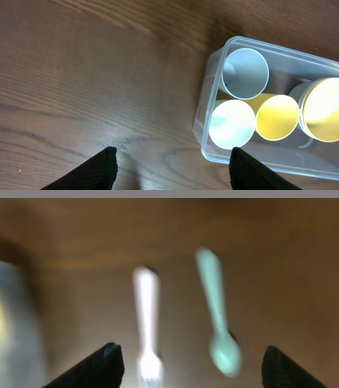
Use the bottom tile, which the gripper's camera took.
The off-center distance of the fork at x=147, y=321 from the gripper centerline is 54 mm to the left.
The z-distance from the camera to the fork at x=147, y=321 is 315 mm.
